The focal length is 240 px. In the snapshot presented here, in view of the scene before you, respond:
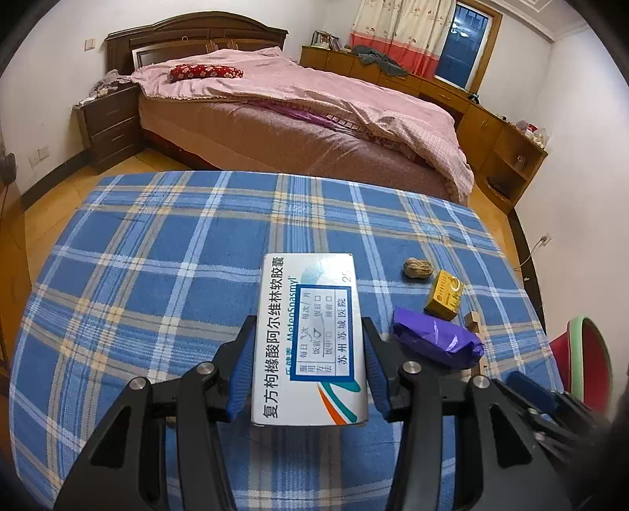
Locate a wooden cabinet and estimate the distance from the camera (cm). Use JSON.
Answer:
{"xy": [491, 130], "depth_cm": 179.7}

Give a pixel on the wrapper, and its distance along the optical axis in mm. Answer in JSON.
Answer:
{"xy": [436, 340], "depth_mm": 140}

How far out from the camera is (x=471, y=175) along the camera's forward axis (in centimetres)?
63.5

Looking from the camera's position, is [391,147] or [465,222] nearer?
[465,222]

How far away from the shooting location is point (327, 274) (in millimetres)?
124

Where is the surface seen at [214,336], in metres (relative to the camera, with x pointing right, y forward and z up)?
(-0.061, 0.139, -0.048)

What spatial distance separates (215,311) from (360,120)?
75.5 cm

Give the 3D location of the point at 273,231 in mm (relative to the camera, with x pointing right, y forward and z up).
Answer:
(-33, 209, 25)

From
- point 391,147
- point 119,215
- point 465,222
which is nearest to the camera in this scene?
point 119,215

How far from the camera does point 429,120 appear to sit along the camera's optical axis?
0.988 m

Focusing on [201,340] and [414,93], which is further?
[414,93]

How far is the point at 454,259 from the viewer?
0.234m

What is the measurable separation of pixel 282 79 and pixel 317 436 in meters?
1.485

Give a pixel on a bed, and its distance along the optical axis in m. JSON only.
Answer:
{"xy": [295, 114], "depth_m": 0.752}

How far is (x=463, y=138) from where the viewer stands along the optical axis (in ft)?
7.040

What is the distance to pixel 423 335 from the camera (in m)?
0.142

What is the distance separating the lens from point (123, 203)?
19.8cm

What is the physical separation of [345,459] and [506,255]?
1842 millimetres

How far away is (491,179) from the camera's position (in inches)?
77.55

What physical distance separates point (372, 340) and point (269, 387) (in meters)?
0.048

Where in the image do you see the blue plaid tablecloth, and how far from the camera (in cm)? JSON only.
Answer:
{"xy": [157, 275], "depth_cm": 15.7}
